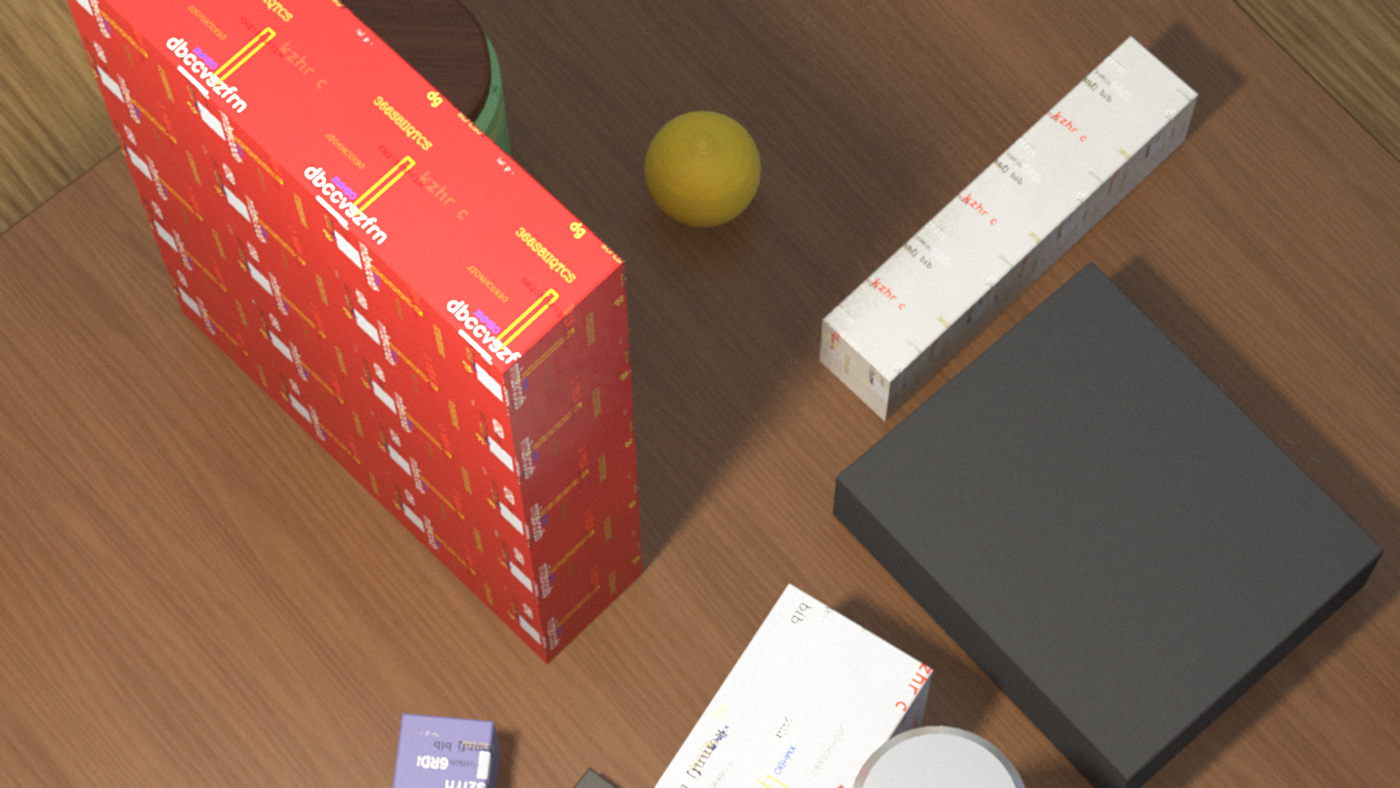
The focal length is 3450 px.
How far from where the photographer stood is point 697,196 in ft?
4.677

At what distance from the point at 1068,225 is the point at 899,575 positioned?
0.163m

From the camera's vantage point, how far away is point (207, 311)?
55.28 inches

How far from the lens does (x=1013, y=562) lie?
135.9cm

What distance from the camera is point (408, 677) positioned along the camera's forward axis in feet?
4.565

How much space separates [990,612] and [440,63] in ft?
1.013

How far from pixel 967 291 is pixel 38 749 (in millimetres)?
416

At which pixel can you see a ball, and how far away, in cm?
[702,169], 142.2 cm

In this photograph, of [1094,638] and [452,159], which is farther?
[1094,638]

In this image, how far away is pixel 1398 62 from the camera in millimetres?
2373

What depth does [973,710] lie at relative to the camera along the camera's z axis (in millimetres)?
1386

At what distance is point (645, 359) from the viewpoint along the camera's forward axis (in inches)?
56.74

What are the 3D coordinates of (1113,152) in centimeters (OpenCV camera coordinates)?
(17.0, -10.0, 142.4)

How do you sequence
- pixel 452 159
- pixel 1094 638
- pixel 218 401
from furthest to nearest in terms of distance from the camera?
pixel 218 401 > pixel 1094 638 > pixel 452 159

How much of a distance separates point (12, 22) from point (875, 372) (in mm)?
1160

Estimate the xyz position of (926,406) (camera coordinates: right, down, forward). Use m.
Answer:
(0.091, 0.005, 1.383)

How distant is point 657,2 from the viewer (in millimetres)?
1502

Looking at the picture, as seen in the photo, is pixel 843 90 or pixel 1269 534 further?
pixel 843 90
